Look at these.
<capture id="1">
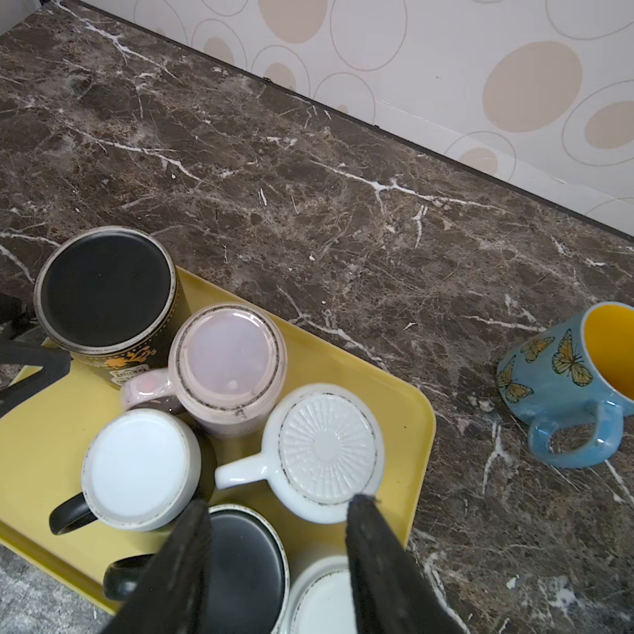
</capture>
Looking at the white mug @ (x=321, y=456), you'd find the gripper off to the left in this shot.
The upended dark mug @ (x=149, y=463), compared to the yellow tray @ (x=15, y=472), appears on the right side in the image.
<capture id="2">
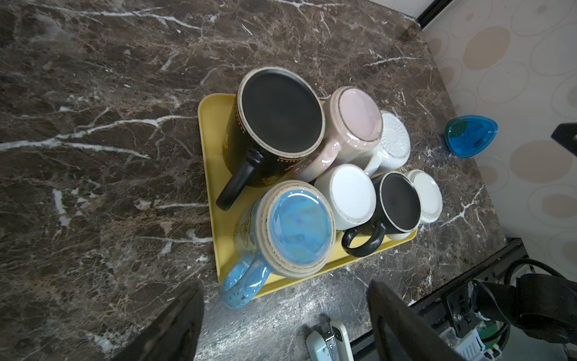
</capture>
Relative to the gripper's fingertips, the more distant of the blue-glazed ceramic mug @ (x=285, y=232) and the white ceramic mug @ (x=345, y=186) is the white ceramic mug.
